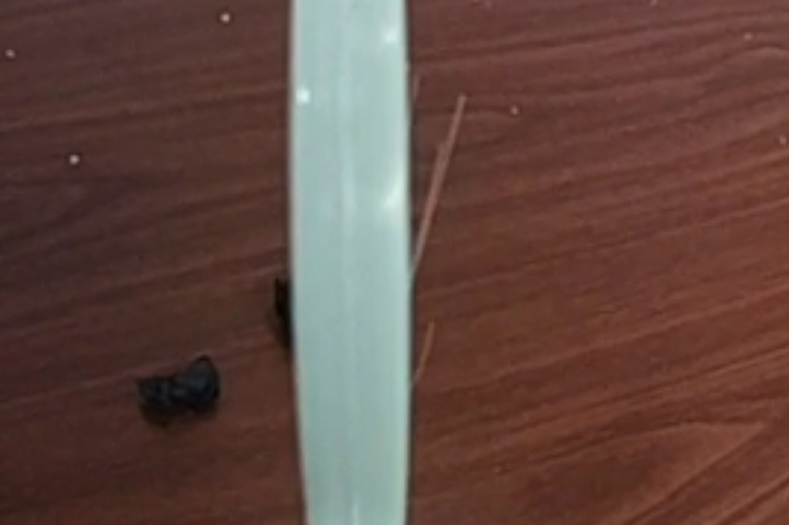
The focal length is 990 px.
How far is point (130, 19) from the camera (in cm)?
49.1
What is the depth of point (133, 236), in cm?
39.8
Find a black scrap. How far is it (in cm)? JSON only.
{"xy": [177, 394], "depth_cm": 34.1}
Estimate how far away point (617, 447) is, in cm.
35.6
